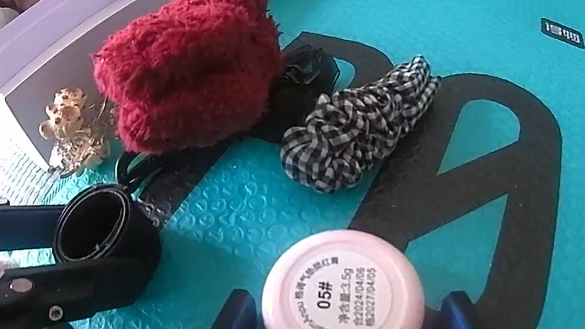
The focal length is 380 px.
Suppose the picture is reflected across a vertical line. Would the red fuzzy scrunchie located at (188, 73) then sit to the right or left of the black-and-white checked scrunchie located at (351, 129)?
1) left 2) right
2)
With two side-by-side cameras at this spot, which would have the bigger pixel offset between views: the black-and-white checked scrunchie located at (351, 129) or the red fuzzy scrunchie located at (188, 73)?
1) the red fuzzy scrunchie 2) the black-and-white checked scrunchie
1)
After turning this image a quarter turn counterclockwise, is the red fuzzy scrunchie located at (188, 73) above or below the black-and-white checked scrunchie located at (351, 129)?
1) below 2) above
1)
